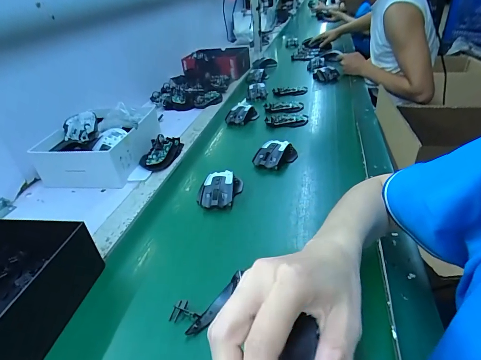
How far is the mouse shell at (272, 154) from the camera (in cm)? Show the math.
Edges: (255, 153), (297, 156)
True size ~ 9.0 cm
Size in the image = sqrt((297 - 255)**2 + (156 - 153)**2) = 42 px
Focal length ~ 310 px
Distance from the camera = focal length * true size / size in the image = 310 * 9.0 / 42 = 66.4 cm
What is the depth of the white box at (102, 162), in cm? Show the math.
Edges: (30, 160), (160, 131)
True size ~ 32.2 cm
Size in the image = sqrt((160 - 30)**2 + (160 - 131)**2) = 133 px
Distance from the camera = focal length * true size / size in the image = 310 * 32.2 / 133 = 75.1 cm
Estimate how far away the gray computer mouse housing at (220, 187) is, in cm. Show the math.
Edges: (199, 190), (242, 190)
True size ~ 8.1 cm
Size in the image = 242 - 199 = 43 px
Distance from the camera = focal length * true size / size in the image = 310 * 8.1 / 43 = 58.4 cm
